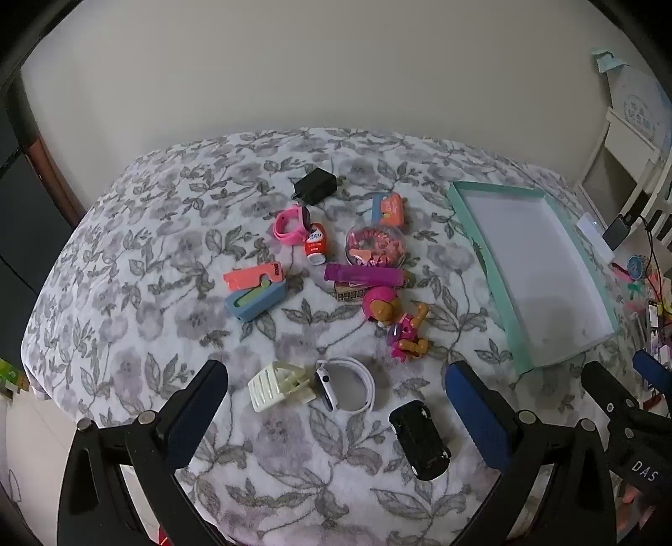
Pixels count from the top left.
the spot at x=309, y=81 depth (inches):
17.4
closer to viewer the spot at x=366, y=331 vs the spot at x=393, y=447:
spot at x=393, y=447
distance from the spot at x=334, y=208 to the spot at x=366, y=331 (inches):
7.7
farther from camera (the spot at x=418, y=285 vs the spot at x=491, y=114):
spot at x=491, y=114
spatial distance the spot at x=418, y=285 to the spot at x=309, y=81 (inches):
20.1
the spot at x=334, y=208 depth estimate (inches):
14.5
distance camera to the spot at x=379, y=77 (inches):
16.3
